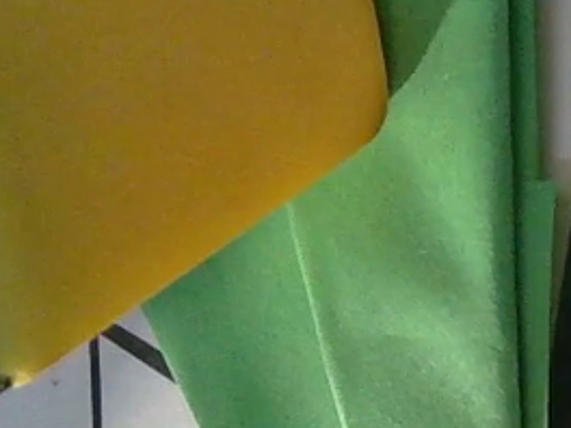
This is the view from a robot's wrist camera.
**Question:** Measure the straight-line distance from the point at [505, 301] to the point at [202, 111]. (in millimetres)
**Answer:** 34mm.

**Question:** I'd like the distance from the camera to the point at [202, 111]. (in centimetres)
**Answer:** 6.4cm.

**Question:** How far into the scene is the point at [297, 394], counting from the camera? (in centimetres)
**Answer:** 10.9cm.

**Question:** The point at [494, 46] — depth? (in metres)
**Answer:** 0.077m.

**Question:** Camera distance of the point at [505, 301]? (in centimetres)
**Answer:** 7.9cm.

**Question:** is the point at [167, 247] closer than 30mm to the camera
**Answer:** No.

